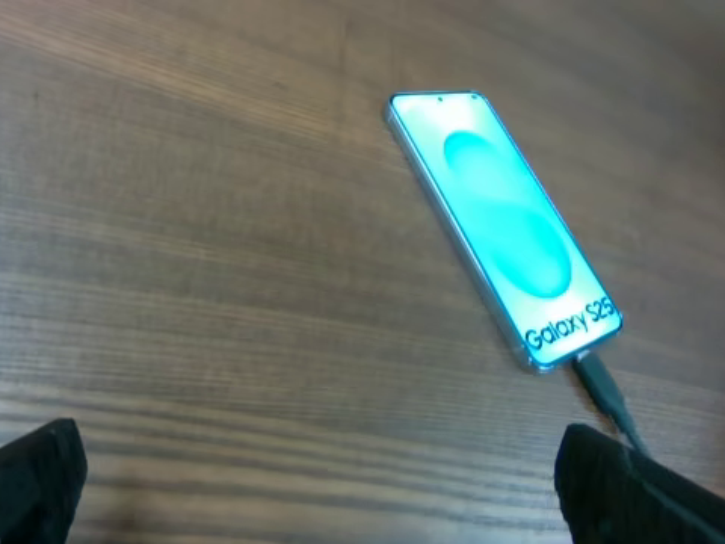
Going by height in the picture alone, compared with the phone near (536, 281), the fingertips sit lower.
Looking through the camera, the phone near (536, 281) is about 22.0 centimeters away.
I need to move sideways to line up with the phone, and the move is 9.4 centimeters to the right.
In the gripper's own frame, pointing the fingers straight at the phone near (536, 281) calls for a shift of 9.4 centimeters to the right and 2.8 centimeters down.
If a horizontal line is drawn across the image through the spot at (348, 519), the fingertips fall above it.
